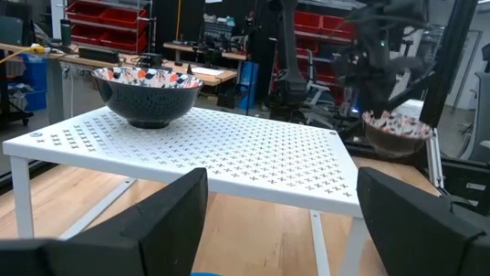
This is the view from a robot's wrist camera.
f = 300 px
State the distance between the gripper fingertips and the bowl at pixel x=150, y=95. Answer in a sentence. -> The distance separating the bowl at pixel x=150, y=95 from the fingertips is 22.3 cm.
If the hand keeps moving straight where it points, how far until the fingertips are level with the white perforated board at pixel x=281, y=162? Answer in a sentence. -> For the fingertips to be even with the white perforated board at pixel x=281, y=162, the arm must advance 16.8 cm.
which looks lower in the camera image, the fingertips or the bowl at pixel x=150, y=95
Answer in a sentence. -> In the camera image, the fingertips appear lower than the bowl at pixel x=150, y=95.
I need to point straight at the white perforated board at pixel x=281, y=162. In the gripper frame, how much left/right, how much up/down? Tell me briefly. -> Move the gripper 1.1 cm right and 7.2 cm down.
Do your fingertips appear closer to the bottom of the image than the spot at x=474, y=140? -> Yes.
